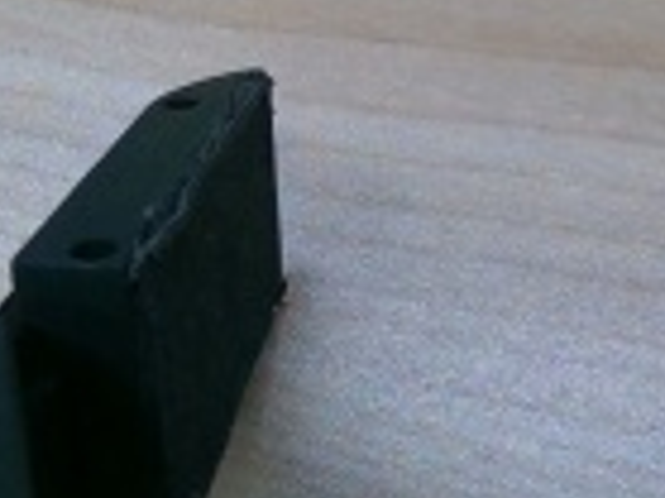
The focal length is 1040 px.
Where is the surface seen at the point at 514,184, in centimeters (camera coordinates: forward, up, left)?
(11.4, 0.7, -2.0)

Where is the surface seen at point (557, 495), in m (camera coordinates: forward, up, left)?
(0.097, -0.022, -0.021)

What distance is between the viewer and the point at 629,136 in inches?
4.56

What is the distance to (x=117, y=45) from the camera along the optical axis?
12.7 centimetres

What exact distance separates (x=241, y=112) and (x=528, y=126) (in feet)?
0.146

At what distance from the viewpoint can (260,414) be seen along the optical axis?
0.337 feet

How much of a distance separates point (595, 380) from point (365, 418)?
23mm

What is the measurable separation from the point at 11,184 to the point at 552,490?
65mm

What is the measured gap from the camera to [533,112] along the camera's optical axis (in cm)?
11.8

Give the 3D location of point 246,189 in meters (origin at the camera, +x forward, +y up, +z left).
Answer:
(0.085, 0.005, 0.007)

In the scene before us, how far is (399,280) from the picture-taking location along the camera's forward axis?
4.28 inches

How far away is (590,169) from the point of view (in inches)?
4.47

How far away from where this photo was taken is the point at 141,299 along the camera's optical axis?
66 mm

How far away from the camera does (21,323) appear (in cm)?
6.8

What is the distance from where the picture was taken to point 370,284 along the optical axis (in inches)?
4.28

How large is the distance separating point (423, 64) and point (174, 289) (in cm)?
6.0

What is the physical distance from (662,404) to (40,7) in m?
0.086

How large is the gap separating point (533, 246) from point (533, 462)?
0.023 metres
